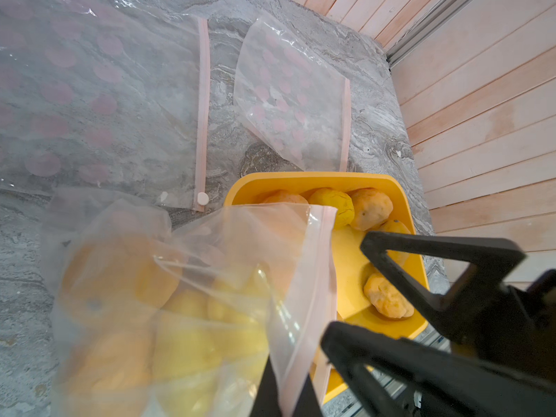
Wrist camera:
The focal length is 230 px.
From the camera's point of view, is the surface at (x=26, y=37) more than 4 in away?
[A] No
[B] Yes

B

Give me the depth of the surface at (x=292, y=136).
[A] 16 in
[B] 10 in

A

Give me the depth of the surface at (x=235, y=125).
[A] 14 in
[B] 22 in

A

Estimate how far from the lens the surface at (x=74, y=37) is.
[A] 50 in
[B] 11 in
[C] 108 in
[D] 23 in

B

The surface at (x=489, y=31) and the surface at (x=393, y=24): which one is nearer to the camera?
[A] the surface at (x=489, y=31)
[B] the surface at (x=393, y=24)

A

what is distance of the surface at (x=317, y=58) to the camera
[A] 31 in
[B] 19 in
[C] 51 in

B

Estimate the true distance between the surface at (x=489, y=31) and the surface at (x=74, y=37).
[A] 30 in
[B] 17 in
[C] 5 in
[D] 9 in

A

